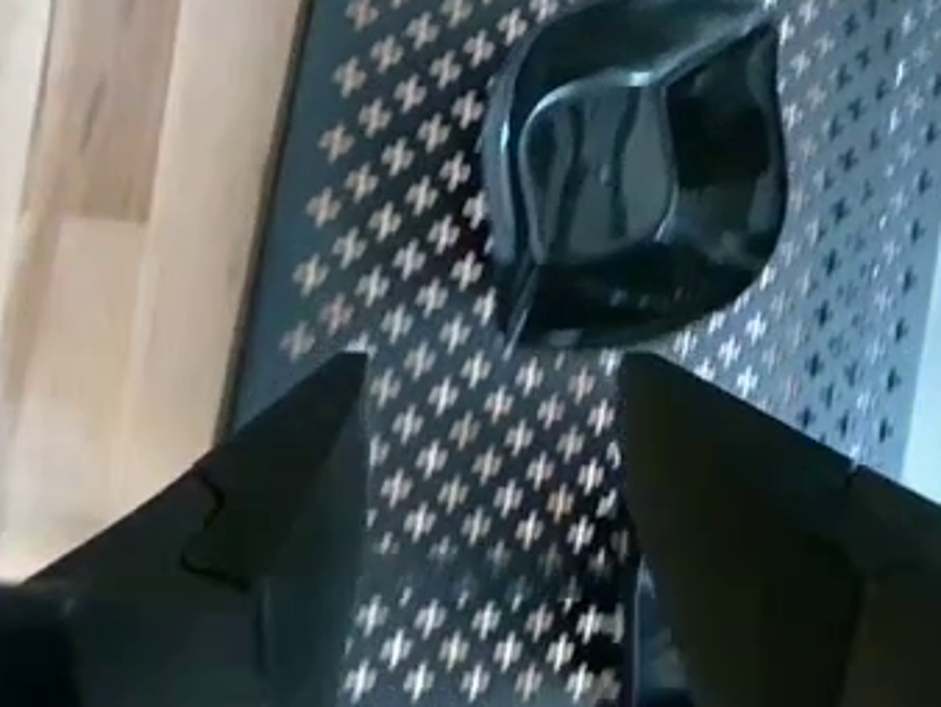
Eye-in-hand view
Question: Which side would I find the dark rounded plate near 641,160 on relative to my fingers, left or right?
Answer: Right.

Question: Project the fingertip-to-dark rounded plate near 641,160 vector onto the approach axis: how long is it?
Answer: ~5.0 in.

